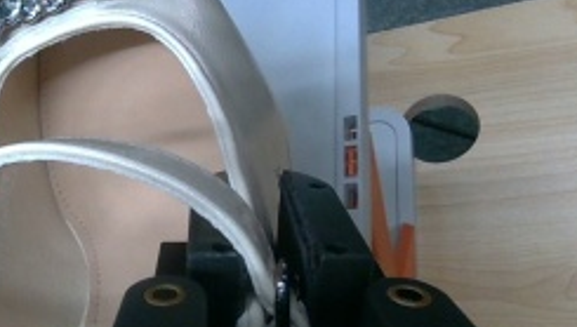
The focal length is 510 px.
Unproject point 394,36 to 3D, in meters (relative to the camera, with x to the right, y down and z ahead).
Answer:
(0.076, -0.093, 0.402)

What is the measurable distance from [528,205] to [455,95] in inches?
3.43

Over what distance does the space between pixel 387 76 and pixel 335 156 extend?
213mm

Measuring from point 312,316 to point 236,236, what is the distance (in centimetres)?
1.8

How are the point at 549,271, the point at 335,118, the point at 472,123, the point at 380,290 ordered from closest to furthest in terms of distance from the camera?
the point at 380,290
the point at 335,118
the point at 549,271
the point at 472,123

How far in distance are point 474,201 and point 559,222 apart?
46mm

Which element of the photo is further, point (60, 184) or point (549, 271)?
point (549, 271)

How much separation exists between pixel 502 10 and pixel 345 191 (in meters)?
0.254

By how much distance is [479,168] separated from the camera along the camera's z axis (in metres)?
0.347

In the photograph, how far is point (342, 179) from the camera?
0.190 meters

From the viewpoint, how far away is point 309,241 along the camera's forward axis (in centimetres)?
8.1

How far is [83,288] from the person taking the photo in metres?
0.163

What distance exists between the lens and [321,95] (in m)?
0.206

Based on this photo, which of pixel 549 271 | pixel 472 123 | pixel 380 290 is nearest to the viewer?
pixel 380 290

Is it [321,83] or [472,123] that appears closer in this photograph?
[321,83]

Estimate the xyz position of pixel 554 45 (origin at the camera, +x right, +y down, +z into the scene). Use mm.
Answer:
(166, -74, 360)

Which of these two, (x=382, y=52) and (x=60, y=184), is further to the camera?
(x=382, y=52)

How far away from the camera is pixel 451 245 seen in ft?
1.099

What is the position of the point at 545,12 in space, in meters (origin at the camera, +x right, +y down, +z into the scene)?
(0.164, -0.097, 0.369)

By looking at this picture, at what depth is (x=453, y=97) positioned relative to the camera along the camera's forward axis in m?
0.370

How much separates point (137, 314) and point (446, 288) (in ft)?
0.952

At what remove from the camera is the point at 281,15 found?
226 millimetres

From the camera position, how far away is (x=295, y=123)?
205 mm
